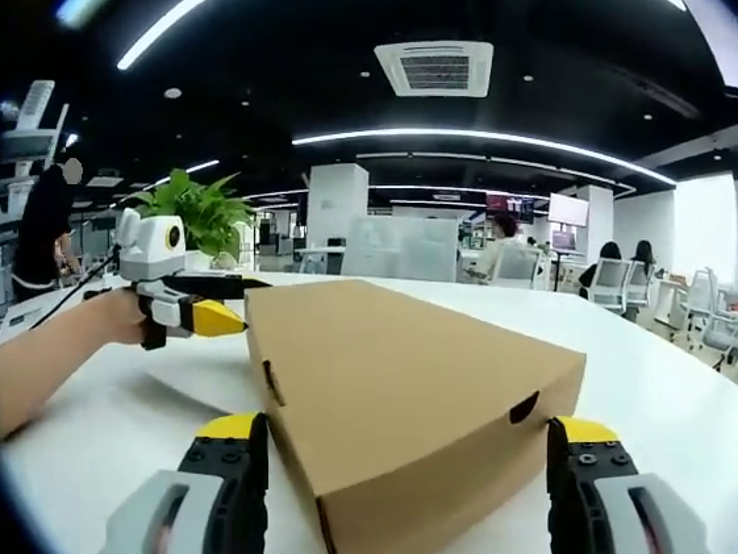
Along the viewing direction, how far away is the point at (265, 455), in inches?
Depth: 3.5 inches.

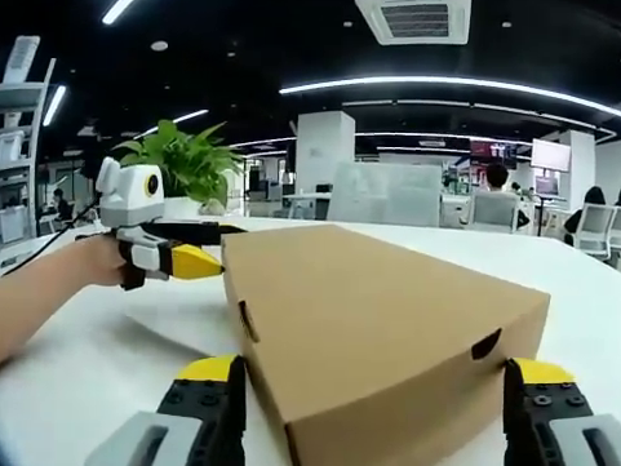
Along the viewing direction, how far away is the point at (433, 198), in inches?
Depth: 38.1 inches.

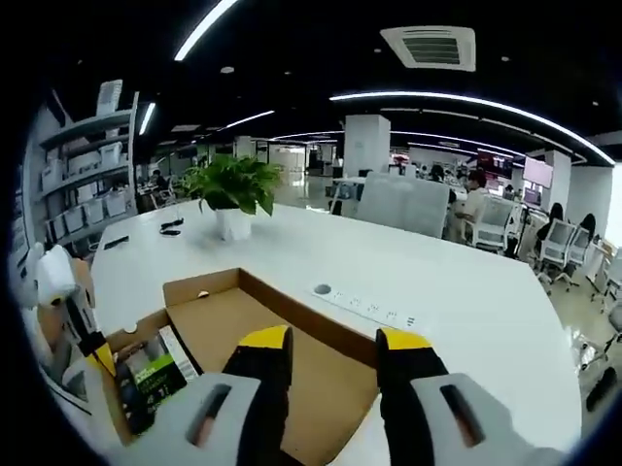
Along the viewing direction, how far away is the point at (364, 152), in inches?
Depth: 200.4 inches.

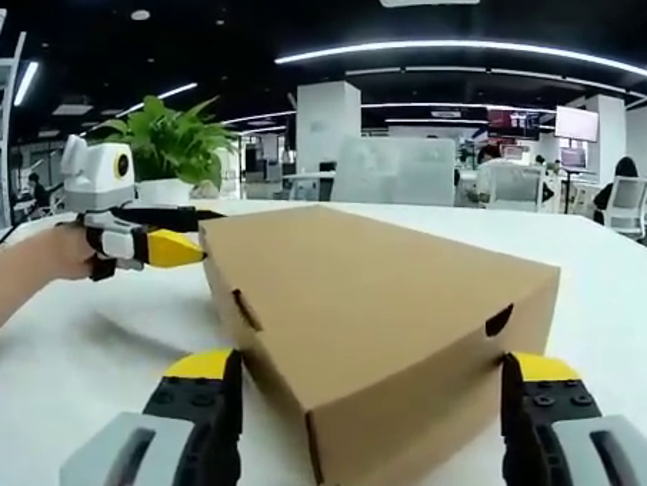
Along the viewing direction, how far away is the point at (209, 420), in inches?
Depth: 2.7 inches.

